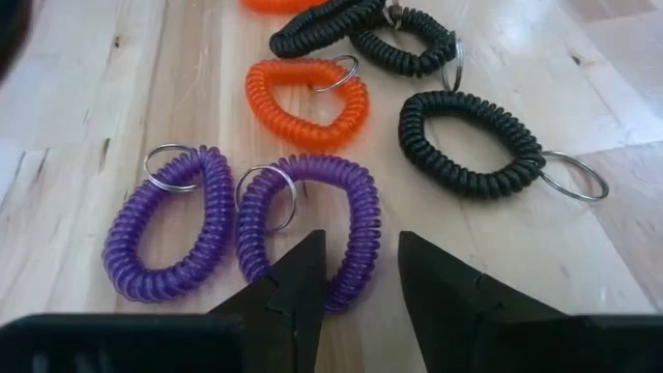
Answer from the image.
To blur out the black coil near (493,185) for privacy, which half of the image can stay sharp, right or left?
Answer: left
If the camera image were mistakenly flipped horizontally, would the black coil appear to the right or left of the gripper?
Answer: left
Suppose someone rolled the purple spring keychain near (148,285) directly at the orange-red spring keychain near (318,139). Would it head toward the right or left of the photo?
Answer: right
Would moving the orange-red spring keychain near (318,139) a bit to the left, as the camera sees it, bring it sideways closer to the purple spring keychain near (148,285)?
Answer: yes
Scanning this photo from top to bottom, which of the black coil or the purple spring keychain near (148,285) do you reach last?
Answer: the purple spring keychain
